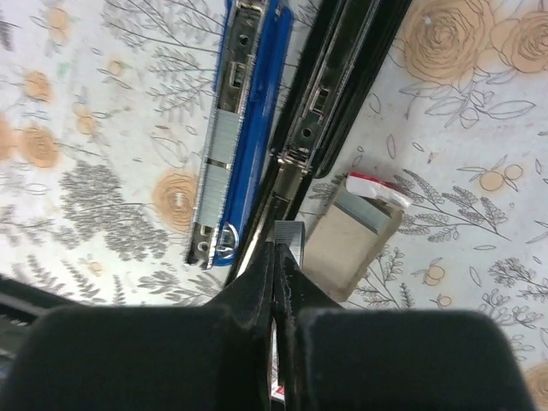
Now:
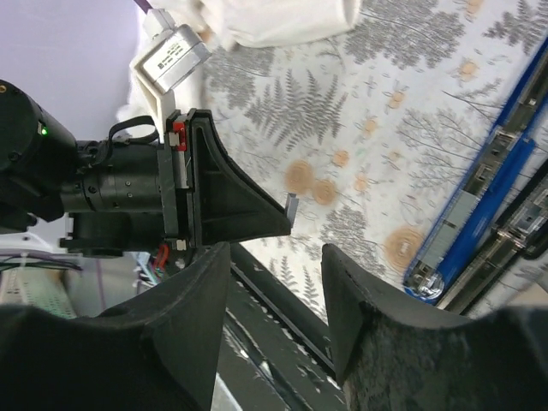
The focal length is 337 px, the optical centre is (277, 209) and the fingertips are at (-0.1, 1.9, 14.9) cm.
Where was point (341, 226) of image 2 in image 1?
[87, 192]
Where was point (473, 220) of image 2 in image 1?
[247, 145]
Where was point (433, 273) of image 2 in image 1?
[218, 230]
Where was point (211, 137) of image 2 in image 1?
out of view
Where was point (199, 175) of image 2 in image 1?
out of view
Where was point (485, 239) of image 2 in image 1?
[267, 166]
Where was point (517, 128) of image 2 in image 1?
out of view
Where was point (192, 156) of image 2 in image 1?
out of view
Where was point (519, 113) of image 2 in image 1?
out of view
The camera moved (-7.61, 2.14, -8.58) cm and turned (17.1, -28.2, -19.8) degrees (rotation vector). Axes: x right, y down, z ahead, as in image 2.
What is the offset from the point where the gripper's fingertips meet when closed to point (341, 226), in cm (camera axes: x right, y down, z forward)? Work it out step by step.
Same point in image 1: (87, 192)
Lens distortion: small
Without the rotation = (87, 192) rotated by (-17.1, 28.2, 19.8) degrees = (265, 260)
Disparity in x = 265 - 341 = -76 px
Pixels from centre = 265 - 277 = -12 px
Depth = (focal length · move right - pixels from centre · move ahead) / disparity = (337 · (-7.61) - (-12) · (-8.58)) / (-76) = (-2564.57 - 102.96) / (-76) = -2667.53 / (-76) = 35.1 cm
Right of the camera = (x - centre x) · depth / focal length = (341 - 277) · 35.1 / 337 = 6.7 cm
Down from the camera = (y - centre y) · depth / focal length = (226 - 209) · 35.1 / 337 = 1.8 cm
Offset = (right, down, depth) - fingertips = (6.7, 1.8, 35.1) - (-0.1, 1.9, 14.9) = (6.8, -0.1, 20.2) cm
Between the fingers? no
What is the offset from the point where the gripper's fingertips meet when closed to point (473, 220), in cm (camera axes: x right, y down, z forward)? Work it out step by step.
Same point in image 1: (247, 145)
Lens distortion: small
Without the rotation = (247, 145) rotated by (-17.1, 28.2, 19.8) degrees = (426, 269)
Disparity in y = 269 - 220 = 49 px
Pixels from centre = 269 - 209 = 60 px
Depth = (focal length · move down - pixels from centre · move ahead) / disparity = (337 · 2.14 - 60 · (-8.58)) / 49 = (721.18 - (-514.8)) / 49 = 1235.98 / 49 = 25.2 cm
Right of the camera ≈ 14.9 cm
Down from the camera ≈ 0.8 cm
Offset = (right, down, depth) - fingertips = (14.9, 0.8, 25.2) - (-0.1, 1.9, 14.9) = (15.0, -1.1, 10.3) cm
Between the fingers? no
